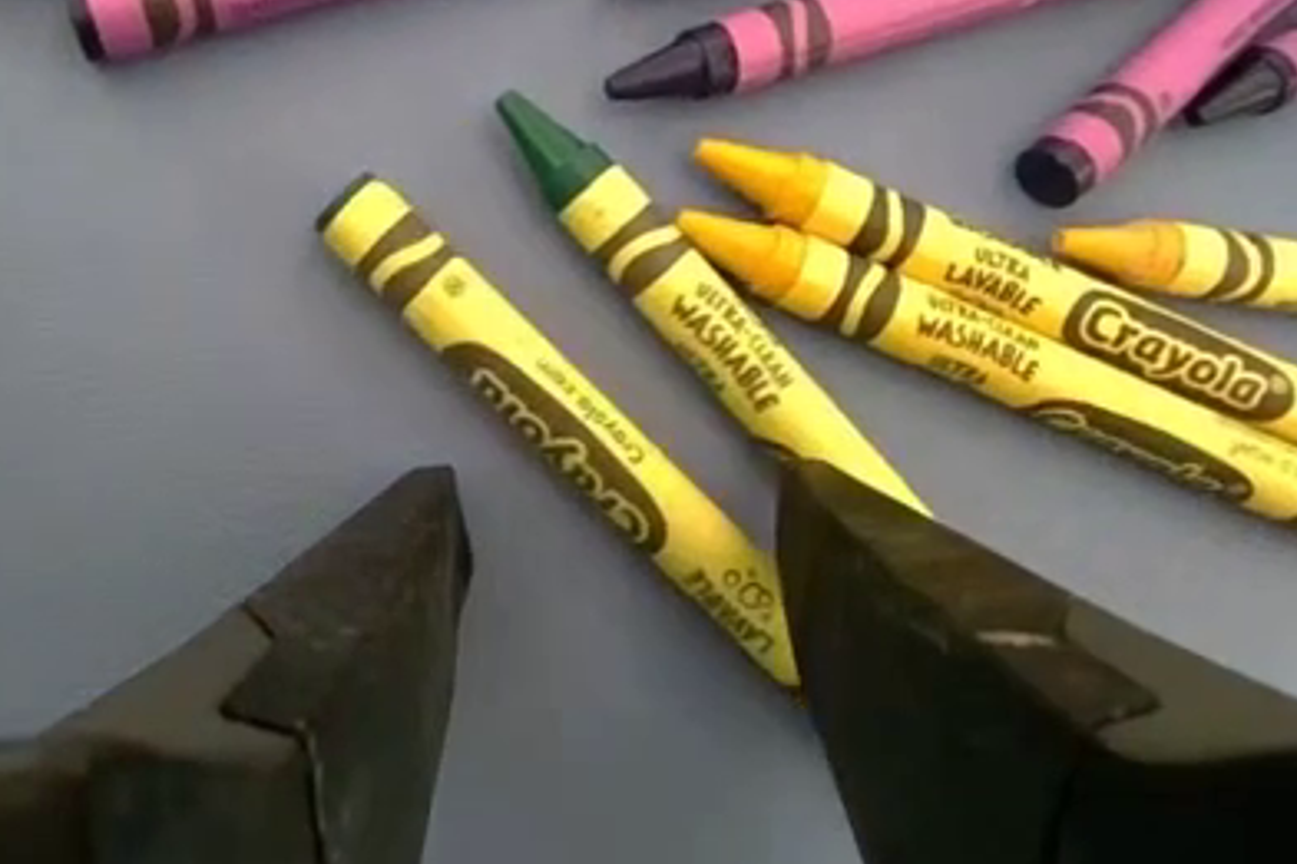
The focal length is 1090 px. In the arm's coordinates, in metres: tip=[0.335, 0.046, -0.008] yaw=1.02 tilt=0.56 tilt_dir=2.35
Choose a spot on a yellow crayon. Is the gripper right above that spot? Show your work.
Yellow crayon: at (550, 412)
Spot straight below the gripper: (606, 529)
Offset right in the image ≈ -0.006 m
Offset up in the image ≈ 0.012 m
Image right, in the arm's axes = (cos(yaw), sin(yaw)) = (cos(1.02), sin(1.02)) = (0.523, 0.852)
Image up, in the arm's axes = (-sin(yaw), cos(yaw)) = (-0.852, 0.523)
Move = offset right × image right + offset up × image up = -0.006 × (0.523, 0.852) + 0.012 × (-0.852, 0.523) = (-0.013, 0.001) m
Target = tip + move = (0.335, 0.046) + (-0.013, 0.001) = (0.322, 0.047) m
Length of the move = √((-0.013)² + 0.001²) = 0.013 m
Lined up (within 0.02 m)? 0.013 < 0.02, so yes
